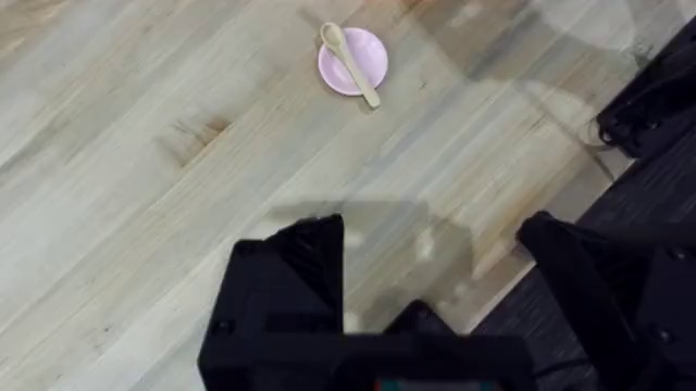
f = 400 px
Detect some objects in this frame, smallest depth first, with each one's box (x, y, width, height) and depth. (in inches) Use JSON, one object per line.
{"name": "wooden spoon", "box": [320, 23, 61, 86], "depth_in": 17.7}
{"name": "pink plate", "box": [318, 27, 70, 69], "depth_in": 17.9}

